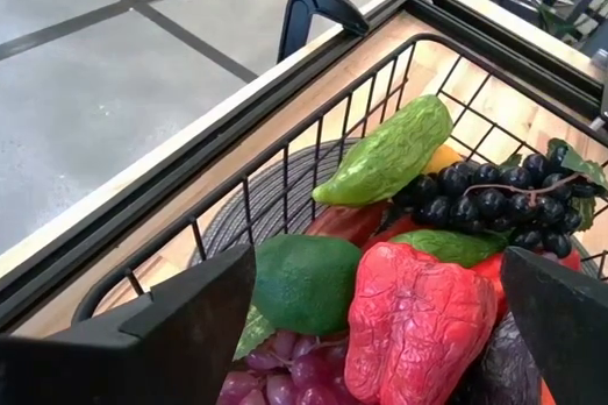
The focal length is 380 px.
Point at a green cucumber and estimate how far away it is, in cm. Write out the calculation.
Pixel: (384, 155)
Opposite edges: (366, 136), (405, 184)
Size in the image = √((405 − 366)² + (184 − 136)²) = 62 px
True size ≈ 4.0 cm
Depth = focal length × true size / size in the image = 380 × 4.0 / 62 = 24.5 cm
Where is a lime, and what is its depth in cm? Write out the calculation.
Pixel: (304, 282)
Opposite edges: (300, 332), (310, 235)
Size in the image = √((310 − 300)² + (332 − 235)²) = 98 px
True size ≈ 4.5 cm
Depth = focal length × true size / size in the image = 380 × 4.5 / 98 = 17.4 cm
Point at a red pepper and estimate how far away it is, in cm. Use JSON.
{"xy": [420, 318], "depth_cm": 14.6}
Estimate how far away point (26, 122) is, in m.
1.214
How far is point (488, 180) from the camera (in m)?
0.246
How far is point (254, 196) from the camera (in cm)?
30.0
